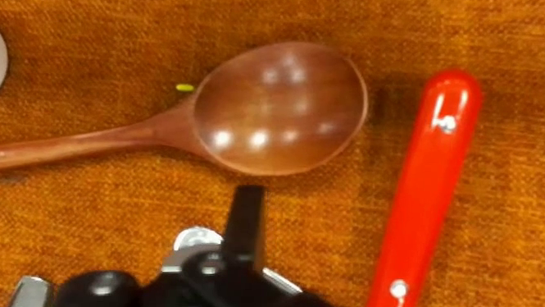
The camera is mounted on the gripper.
[INFO] depth reading for the wooden spoon at (280, 112): 18.3 cm
[INFO] 3D dist the red riveted handle at (422, 207) to the wooden spoon at (280, 112): 5.1 cm
[INFO] camera depth of the red riveted handle at (422, 207): 16.8 cm
[INFO] the spot at (156, 168) distance to camera: 20.5 cm
[INFO] spatial distance the spot at (544, 52) to the spot at (24, 25): 17.6 cm
[INFO] farther item, the spot at (544, 52) vs the spot at (260, 212): the spot at (544, 52)
